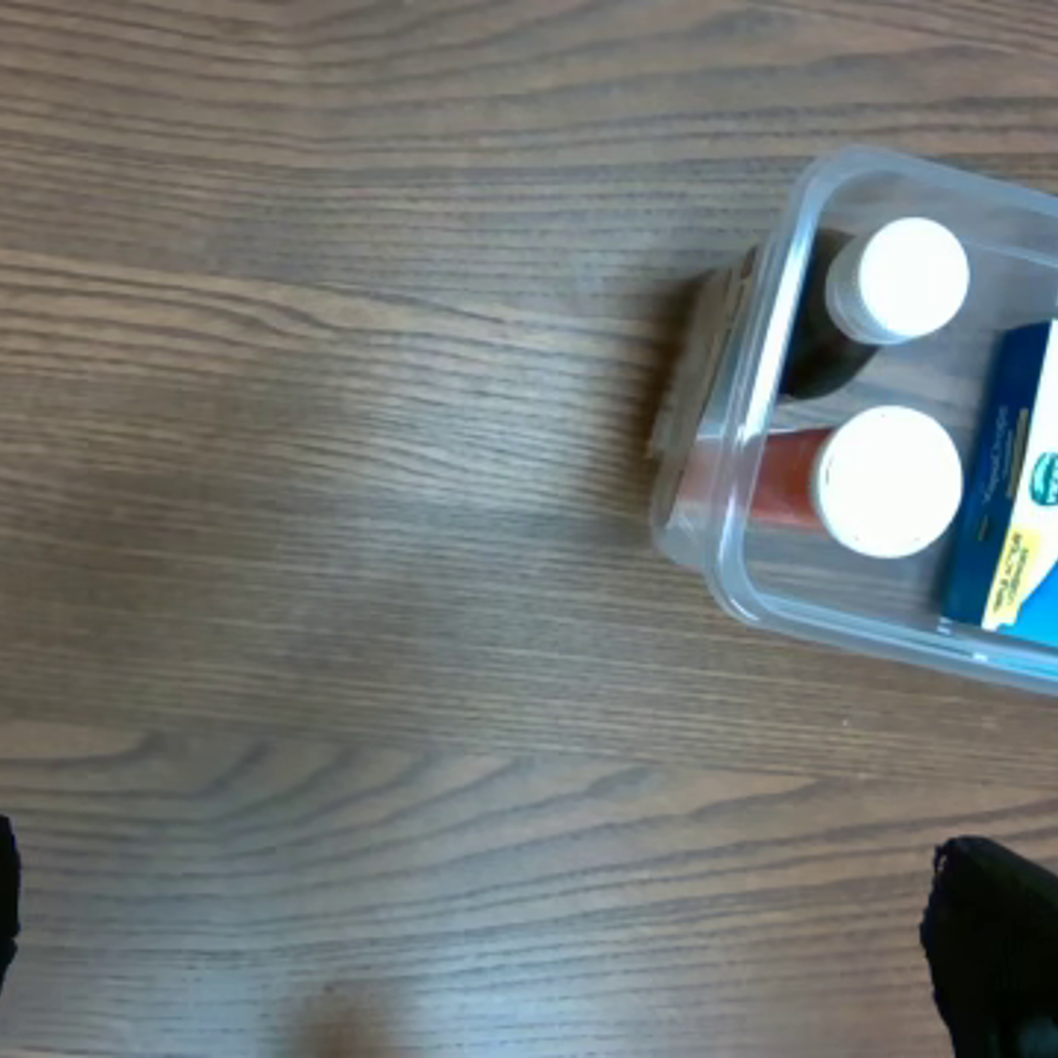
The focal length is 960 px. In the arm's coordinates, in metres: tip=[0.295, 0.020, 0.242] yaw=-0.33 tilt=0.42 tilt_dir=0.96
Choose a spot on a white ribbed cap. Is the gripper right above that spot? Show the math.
White ribbed cap: pixel (897, 268)
Going straight down, the gripper lands at: (380, 592)
Gap right in the image ≈ 0.124 m
Gap up in the image ≈ 0.092 m
Image right, in the arm's axes = (cos(yaw), sin(yaw)) = (cos(-0.33), sin(-0.33)) = (0.946, -0.324)
Image up, in the arm's axes = (-sin(yaw), cos(yaw)) = (0.324, 0.946)
Move = gap right · image right + gap up · image up = 0.124 · (0.946, -0.324) + 0.092 · (0.324, 0.946) = (0.147, 0.047) m
Target = tip + move = (0.295, 0.020) + (0.147, 0.047) = (0.442, 0.067) m
Length of the move = √(0.147² + 0.047²) = 0.154 m
Lined up (within 0.02 m)? 0.154 ≥ 0.02, so no
